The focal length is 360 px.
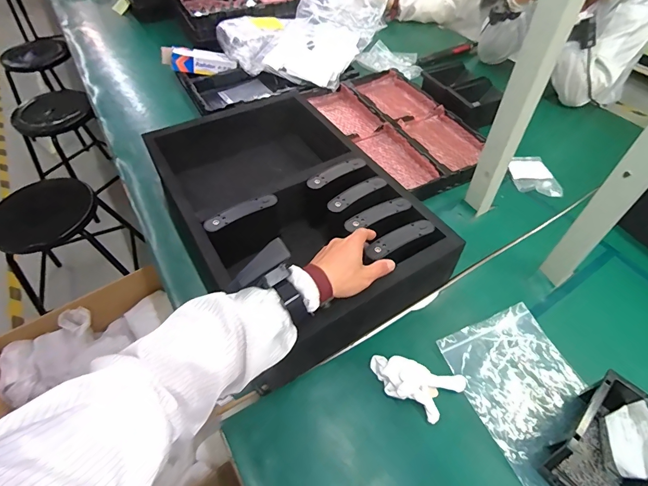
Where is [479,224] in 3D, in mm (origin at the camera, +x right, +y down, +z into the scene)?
(328, -39, 757)

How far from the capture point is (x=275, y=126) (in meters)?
0.85

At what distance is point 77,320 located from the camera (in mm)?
1085

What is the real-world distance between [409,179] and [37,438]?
772mm

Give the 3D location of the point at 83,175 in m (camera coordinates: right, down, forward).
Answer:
(-1.389, -0.393, 2.159)

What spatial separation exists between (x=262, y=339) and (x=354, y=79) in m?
0.96

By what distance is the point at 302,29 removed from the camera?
109.1 cm

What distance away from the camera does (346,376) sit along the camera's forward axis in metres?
0.56

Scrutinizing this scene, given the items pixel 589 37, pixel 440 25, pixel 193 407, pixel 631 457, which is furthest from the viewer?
pixel 440 25

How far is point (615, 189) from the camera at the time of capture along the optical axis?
1.608ft

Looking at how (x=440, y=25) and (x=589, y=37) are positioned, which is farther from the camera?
(x=440, y=25)

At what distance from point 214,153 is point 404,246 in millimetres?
501

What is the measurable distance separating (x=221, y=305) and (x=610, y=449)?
0.54 m

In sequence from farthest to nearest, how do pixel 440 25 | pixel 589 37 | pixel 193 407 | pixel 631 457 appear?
pixel 440 25 → pixel 589 37 → pixel 631 457 → pixel 193 407

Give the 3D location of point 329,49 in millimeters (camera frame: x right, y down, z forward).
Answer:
(17, -589, 1109)

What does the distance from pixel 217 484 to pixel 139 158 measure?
2.509 ft

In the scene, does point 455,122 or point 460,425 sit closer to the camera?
point 460,425

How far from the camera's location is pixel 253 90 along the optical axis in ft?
3.77

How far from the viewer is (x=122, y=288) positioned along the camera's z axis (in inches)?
44.45

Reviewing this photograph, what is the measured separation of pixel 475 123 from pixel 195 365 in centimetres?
89.4

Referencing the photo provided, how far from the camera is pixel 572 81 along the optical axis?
1.00m

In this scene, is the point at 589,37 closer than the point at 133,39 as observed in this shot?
Yes

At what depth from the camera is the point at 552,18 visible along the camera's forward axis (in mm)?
494
